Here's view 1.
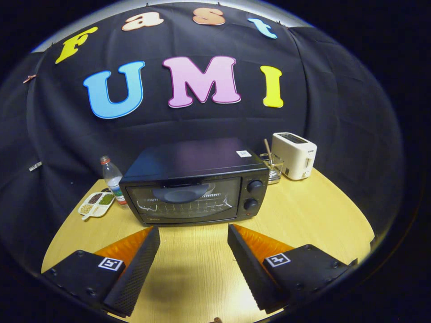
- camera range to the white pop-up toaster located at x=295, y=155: 53.5 cm
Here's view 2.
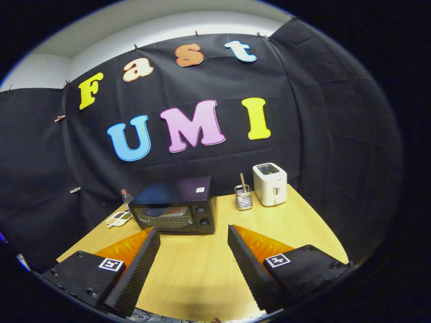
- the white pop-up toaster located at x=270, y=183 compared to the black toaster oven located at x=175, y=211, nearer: The black toaster oven
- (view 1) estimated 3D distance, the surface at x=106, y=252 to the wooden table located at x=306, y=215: 46.2 cm
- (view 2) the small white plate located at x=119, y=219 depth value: 67.7 cm
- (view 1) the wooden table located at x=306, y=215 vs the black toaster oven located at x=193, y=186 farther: The wooden table
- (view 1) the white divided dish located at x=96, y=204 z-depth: 41.1 cm
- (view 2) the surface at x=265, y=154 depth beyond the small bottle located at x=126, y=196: 35.6 cm
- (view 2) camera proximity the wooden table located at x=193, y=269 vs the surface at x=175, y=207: The wooden table located at x=193, y=269
